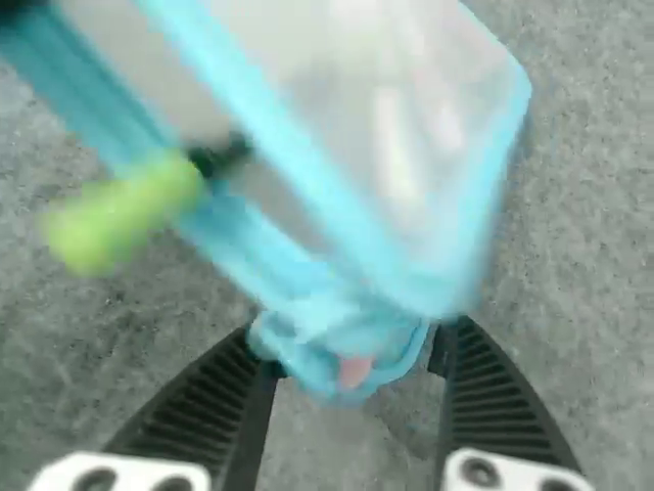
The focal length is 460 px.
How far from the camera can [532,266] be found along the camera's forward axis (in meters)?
0.222

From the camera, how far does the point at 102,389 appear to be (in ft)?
0.609

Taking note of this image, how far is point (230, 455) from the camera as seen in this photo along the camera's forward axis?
83mm

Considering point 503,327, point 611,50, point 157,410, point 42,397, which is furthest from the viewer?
point 611,50

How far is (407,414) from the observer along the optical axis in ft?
0.646

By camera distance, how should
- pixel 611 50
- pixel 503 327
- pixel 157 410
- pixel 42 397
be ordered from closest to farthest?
pixel 157 410 → pixel 42 397 → pixel 503 327 → pixel 611 50

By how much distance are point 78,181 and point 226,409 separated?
0.513 ft

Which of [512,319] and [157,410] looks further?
[512,319]

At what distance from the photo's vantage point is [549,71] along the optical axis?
251mm

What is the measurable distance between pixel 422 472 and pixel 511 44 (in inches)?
8.68

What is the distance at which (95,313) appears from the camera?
0.192 m

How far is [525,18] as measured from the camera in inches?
10.14

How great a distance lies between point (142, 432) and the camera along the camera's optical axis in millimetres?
82

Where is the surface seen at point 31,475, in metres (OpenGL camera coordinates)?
(-0.117, -0.088, -0.175)

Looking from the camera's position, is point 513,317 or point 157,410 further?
point 513,317

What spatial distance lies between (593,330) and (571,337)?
0.012 m

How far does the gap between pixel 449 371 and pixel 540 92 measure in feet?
0.649

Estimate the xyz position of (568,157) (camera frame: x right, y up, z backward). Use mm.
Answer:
(120, 46, -239)

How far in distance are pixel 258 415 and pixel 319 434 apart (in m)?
0.095

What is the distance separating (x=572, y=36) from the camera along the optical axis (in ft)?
0.850

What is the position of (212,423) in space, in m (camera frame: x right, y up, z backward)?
(-0.024, -0.034, -0.089)

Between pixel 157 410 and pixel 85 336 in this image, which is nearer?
pixel 157 410

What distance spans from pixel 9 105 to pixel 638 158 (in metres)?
0.310
